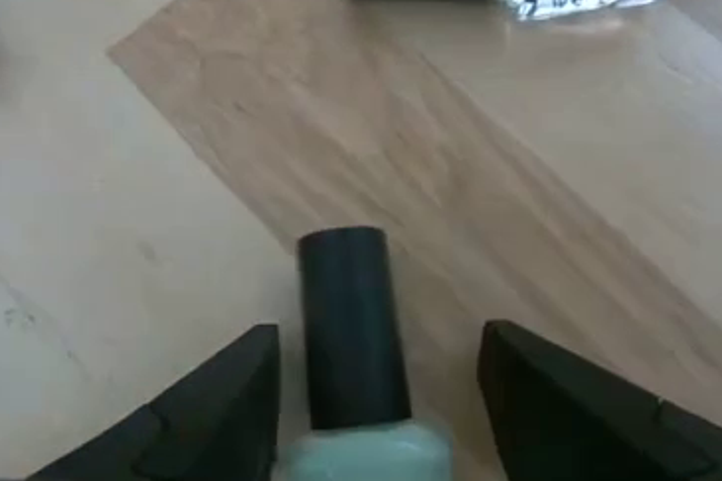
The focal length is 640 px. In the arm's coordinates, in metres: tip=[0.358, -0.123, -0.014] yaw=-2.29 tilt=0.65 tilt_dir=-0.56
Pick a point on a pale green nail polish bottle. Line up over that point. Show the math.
Pale green nail polish bottle: pixel (362, 450)
Where the gripper would land: (389, 349)
Error right in the picture ≈ -0.004 m
Error up in the picture ≈ -0.015 m
Picture right, in the arm's axes = (cos(yaw), sin(yaw)) = (cos(-2.29), sin(-2.29)) = (-0.659, -0.752)
Picture up, in the arm's axes = (-sin(yaw), cos(yaw)) = (0.752, -0.659)
Move = error right × picture right + error up × picture up = -0.004 × (-0.659, -0.752) + (-0.015) × (0.752, -0.659) = (-0.009, 0.013) m
New position = tip + move = (0.358, -0.123) + (-0.009, 0.013) = (0.349, -0.110) m
Distance to move = √((-0.009)² + 0.013²) = 0.016 m
Lined up before the move (within 0.02 m)? 0.016 < 0.02, so yes
